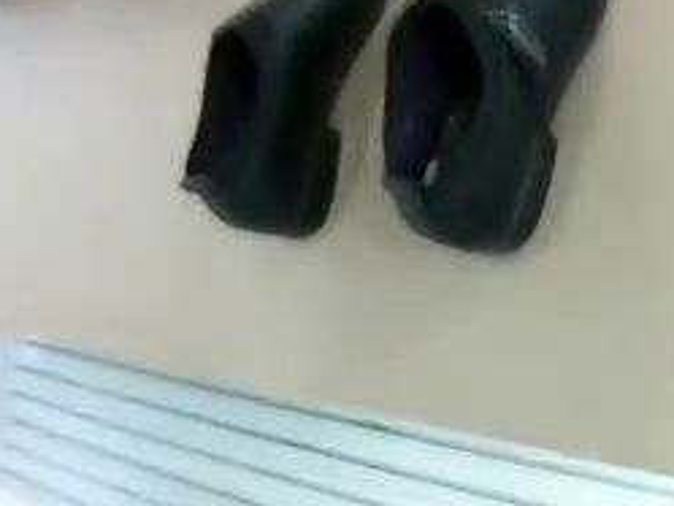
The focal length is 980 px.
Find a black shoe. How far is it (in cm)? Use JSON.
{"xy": [485, 47], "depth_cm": 49.5}
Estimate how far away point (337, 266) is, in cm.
63.8
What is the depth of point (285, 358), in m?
0.653
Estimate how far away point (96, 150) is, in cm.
79.8
